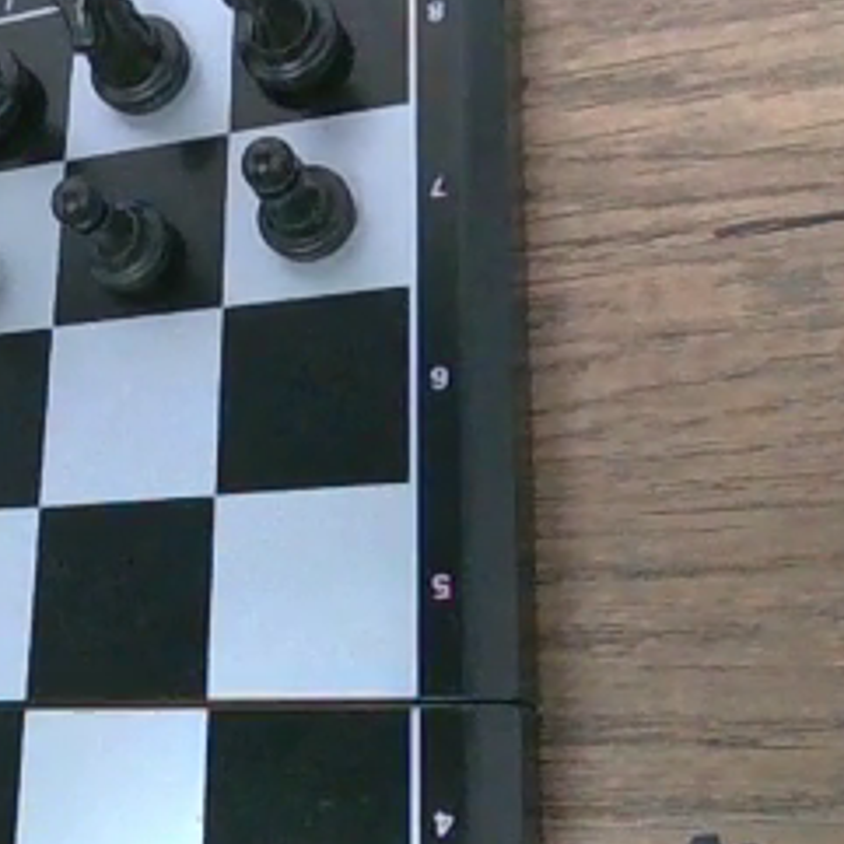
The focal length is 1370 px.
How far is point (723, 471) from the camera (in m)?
0.204
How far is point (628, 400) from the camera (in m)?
0.212
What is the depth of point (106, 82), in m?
0.238
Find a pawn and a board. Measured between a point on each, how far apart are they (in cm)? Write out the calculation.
Pawn: pixel (309, 215), depth: about 21.3 cm
Board: pixel (106, 600), depth: about 21.8 cm
Offset in the image plane: about 6.9 cm
Depth offset = 21.8 - 21.3 = 0.5 cm
Straight-line distance = sqrt(offset in the image plane^2 + depth offset^2) = sqrt(6.9^2 + 0.5^2) = 6.9 cm
